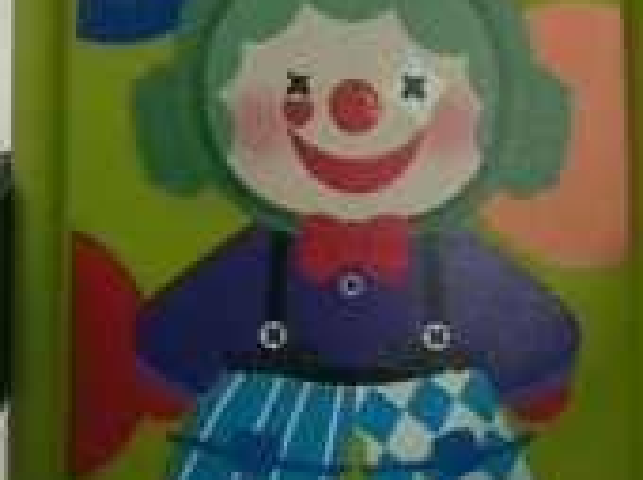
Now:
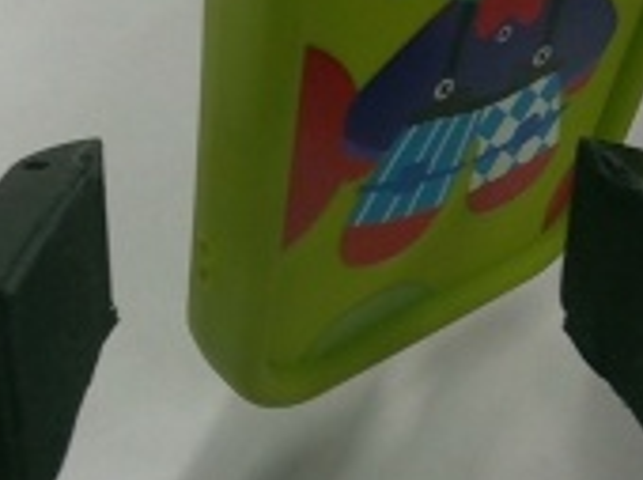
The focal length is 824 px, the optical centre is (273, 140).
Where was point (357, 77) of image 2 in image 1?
moved
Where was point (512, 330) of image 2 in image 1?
hidden
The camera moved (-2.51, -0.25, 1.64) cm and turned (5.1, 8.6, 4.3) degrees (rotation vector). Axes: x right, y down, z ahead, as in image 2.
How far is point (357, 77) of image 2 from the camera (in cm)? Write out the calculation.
In image 1: it moved, so can't triangulate
Depth ≈ 7.8 cm
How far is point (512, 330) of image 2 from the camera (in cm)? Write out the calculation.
In image 1: hidden, so can't triangulate
Depth ≈ 16.2 cm
